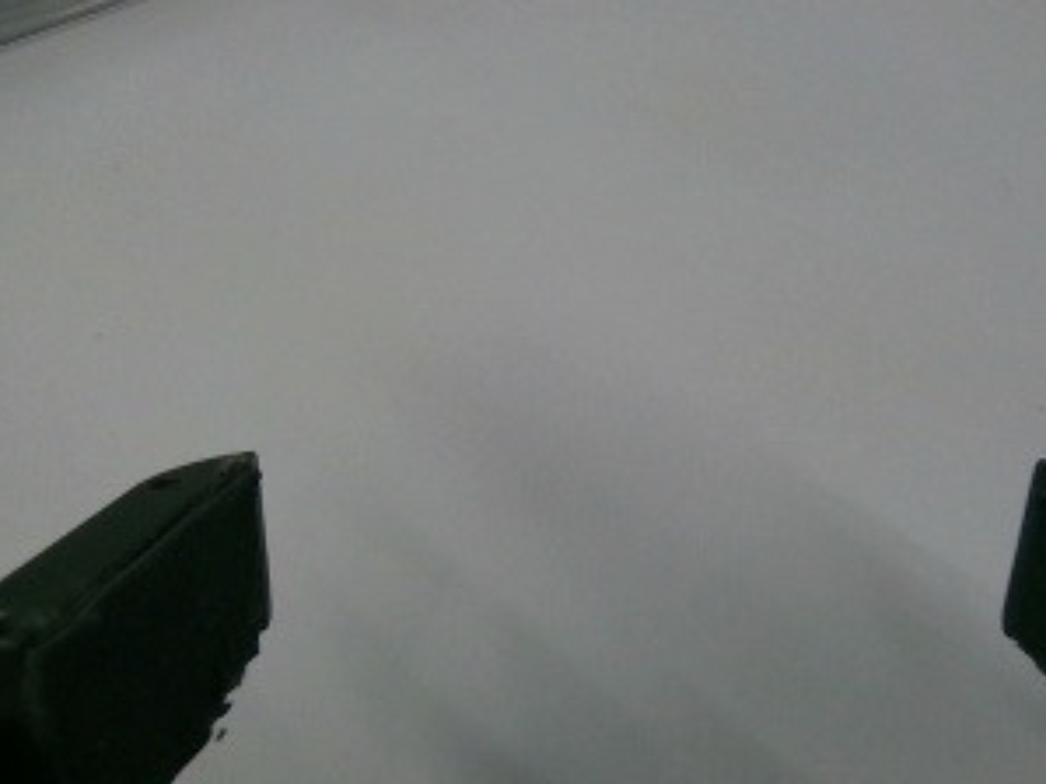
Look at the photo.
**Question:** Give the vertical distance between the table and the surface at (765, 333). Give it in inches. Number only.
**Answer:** 0.0

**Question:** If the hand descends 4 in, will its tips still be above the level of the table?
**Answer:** No.

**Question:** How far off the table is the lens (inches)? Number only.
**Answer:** 5.3

